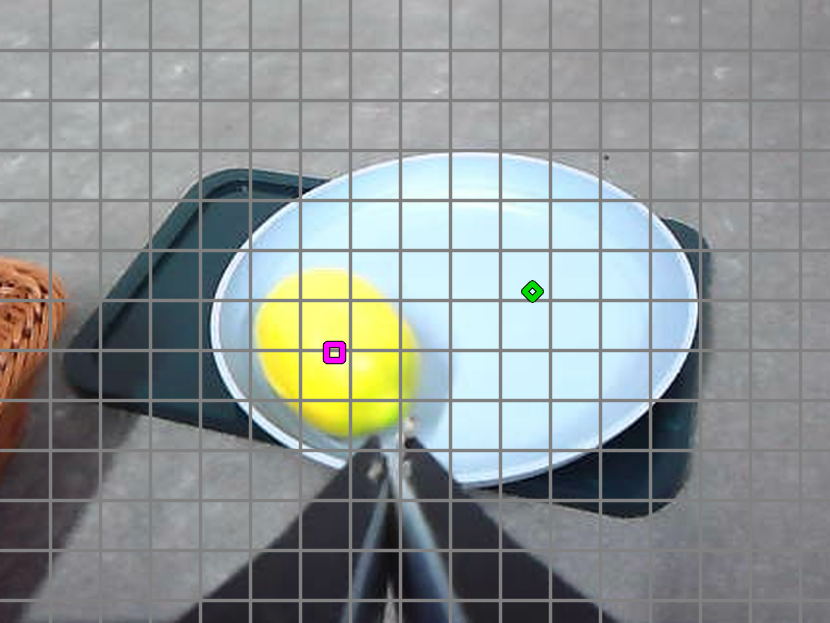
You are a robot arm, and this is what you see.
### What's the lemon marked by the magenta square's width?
0.070 m.

